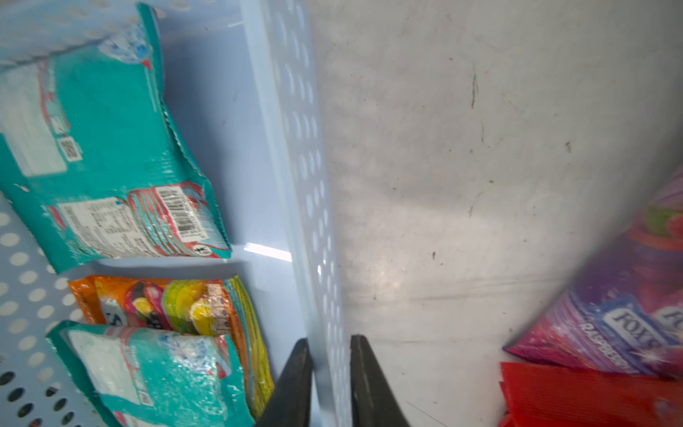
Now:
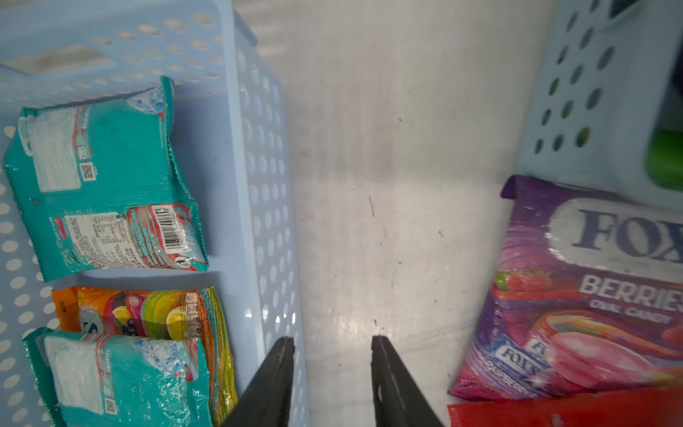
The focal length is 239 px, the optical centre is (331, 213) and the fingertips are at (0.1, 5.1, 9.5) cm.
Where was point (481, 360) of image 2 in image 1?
[575, 321]
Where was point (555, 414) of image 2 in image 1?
[660, 398]
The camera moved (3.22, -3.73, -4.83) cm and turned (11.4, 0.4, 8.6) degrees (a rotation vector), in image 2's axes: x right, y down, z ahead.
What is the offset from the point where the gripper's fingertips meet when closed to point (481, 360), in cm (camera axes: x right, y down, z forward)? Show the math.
Same point in image 1: (575, 321)
Lens distortion: small
Corrected for the turn = (575, 321) rotated by (-11.4, -0.4, -8.6) degrees = (615, 340)
Shift in x = 615 - 481 = 134 px
Pixels from centre = 615 - 331 = 284 px
Depth = (focal length * move right - pixels from centre * move ahead) / shift = (239 * 3.22 - 284 * (-4.83)) / 134 = (769.58 - (-1371.72)) / 134 = 2141.3 / 134 = 16.0 cm
Right of the camera ≈ 10.1 cm
Down from the camera ≈ 9.2 cm
Offset = (right, down, depth) - fingertips = (10.1, 9.2, 16.0) - (0.1, 5.1, 9.5) = (10.0, 4.1, 6.5) cm
Between the fingers? no
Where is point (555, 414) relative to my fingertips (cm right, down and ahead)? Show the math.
Same point in image 1: (660, 398)
Lens distortion: small
Corrected for the turn = (660, 398) rotated by (-11.4, -0.4, -8.6) degrees = (744, 420)
Shift in x = 744 - 555 = 189 px
Pixels from centre = 744 - 331 = 413 px
Depth = (focal length * move right - pixels from centre * move ahead) / shift = (239 * 3.22 - 413 * (-4.83)) / 189 = (769.58 - (-1994.79)) / 189 = 2764.37 / 189 = 14.6 cm
Right of the camera ≈ 13.7 cm
Down from the camera ≈ 11.5 cm
Offset = (right, down, depth) - fingertips = (13.7, 11.5, 14.6) - (0.1, 5.1, 9.5) = (13.6, 6.4, 5.1) cm
Between the fingers? no
